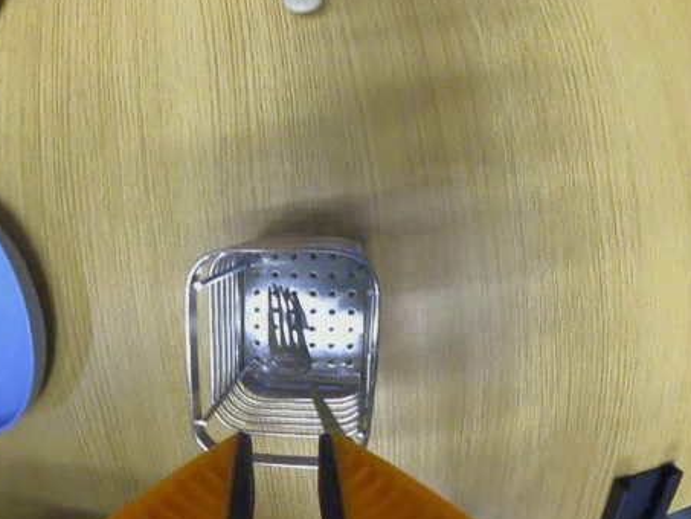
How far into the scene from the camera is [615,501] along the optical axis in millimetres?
279

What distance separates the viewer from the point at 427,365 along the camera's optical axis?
0.287 m

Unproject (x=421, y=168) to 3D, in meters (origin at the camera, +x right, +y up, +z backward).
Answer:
(0.044, 0.058, -0.274)

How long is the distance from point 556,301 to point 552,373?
0.052m

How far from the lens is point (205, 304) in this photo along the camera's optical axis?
28.7 centimetres

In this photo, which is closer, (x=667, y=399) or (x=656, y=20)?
(x=656, y=20)

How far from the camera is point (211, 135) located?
0.278m

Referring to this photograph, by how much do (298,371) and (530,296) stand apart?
0.143 meters

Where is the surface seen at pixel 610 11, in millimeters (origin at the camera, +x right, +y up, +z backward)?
(178, 177, -250)

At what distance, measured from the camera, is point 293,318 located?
27.5 centimetres

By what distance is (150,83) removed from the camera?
0.905 ft

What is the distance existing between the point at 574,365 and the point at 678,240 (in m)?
0.113

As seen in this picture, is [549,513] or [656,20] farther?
[549,513]

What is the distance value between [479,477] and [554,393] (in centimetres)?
7.9

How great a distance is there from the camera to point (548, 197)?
272mm

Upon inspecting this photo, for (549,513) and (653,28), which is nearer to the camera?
(653,28)

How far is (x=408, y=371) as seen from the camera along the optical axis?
0.288 m

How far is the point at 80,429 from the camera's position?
0.305 m

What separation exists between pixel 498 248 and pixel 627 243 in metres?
0.087

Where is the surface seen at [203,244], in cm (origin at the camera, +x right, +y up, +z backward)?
(-8.3, 1.0, -28.6)

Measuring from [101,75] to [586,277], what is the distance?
33.7 cm
